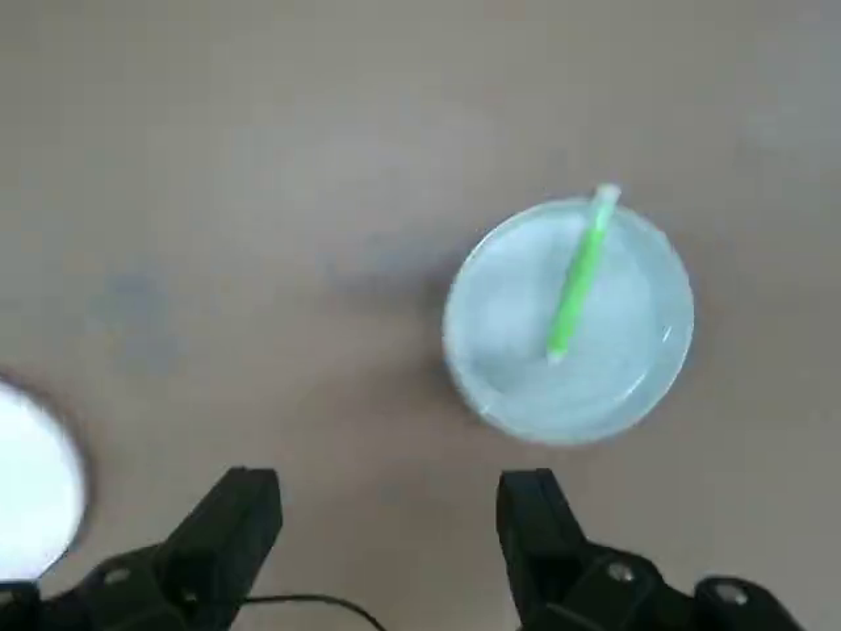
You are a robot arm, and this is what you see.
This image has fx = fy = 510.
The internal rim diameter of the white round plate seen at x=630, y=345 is 17.6 centimeters.
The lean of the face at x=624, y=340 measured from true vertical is 87 degrees.
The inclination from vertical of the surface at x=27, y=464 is 87 degrees.
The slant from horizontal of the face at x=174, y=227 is 0 degrees.
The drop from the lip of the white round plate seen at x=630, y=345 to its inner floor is 1.4 centimeters.
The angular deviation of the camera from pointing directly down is 9 degrees.
